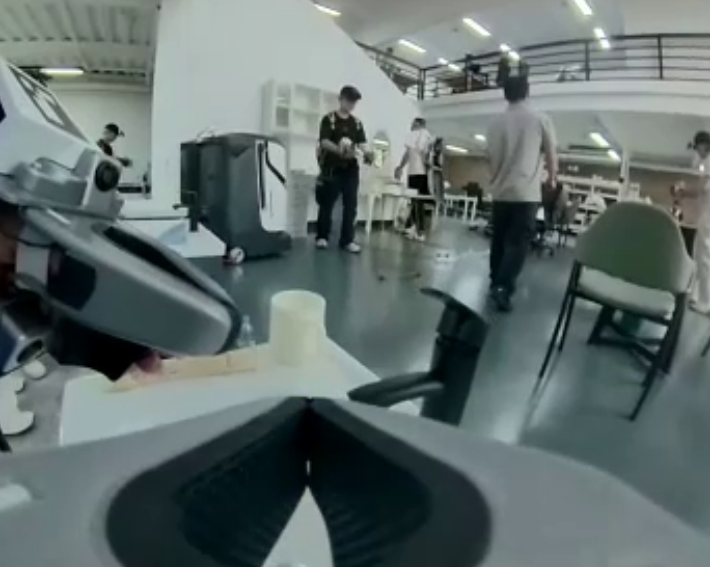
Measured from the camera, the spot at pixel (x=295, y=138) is 3.58 m away.
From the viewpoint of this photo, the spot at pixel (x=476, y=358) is 0.27 m away.
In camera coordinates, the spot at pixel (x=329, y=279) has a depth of 2.42 m.
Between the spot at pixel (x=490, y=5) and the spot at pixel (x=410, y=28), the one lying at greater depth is the spot at pixel (x=410, y=28).
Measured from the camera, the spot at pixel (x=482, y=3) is 5.04 m away.
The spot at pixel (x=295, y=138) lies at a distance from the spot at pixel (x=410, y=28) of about 5.43 m.
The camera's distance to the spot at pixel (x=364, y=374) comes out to 0.46 m.
